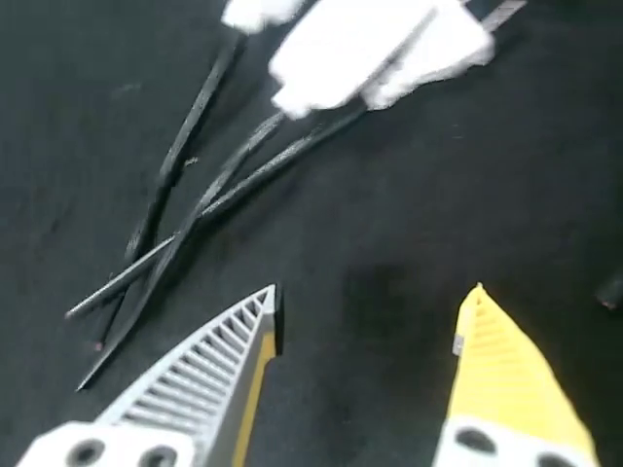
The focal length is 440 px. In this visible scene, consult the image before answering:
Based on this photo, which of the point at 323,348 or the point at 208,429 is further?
the point at 323,348

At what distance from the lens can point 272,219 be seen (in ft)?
0.535

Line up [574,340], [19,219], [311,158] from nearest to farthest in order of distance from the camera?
[574,340], [311,158], [19,219]

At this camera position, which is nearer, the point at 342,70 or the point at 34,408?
the point at 342,70

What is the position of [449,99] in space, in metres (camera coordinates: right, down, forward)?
(0.050, -0.044, 0.151)

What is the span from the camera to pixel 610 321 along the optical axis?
129 millimetres

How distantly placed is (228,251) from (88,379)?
77 millimetres

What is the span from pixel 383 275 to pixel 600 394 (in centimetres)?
7.0

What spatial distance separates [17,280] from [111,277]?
4.9 cm

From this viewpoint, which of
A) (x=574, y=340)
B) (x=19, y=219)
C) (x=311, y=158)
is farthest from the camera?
(x=19, y=219)

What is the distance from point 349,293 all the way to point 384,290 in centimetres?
1.2

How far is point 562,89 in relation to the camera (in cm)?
14.2

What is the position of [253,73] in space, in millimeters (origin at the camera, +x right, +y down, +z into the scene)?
(-19, -61, 174)

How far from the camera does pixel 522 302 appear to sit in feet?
0.447

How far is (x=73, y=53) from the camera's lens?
20.1cm

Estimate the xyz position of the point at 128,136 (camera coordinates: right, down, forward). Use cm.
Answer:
(-7.3, -3.8, 18.6)

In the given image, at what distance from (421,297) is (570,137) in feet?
0.224

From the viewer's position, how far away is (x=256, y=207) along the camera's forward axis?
0.165 metres

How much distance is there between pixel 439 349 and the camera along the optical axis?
0.462ft

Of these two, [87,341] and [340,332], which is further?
[87,341]

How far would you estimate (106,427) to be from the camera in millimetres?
74

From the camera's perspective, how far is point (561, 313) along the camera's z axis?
0.436ft

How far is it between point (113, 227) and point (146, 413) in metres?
0.117
